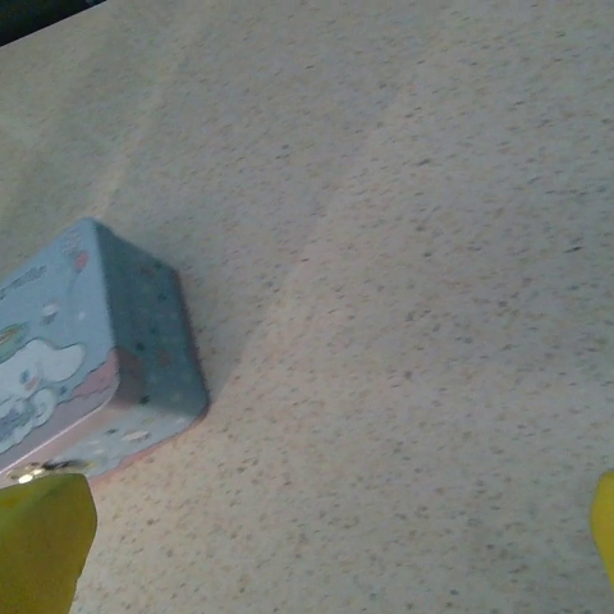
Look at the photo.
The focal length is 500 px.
From the fingertips, how far forward (along the gripper axis) is the tin at [39, 371]?
a. 16.3 centimetres b. 32.5 centimetres
a
For the next grasp on the tin at [39, 371], shift left or shift right?
a. right b. left
b
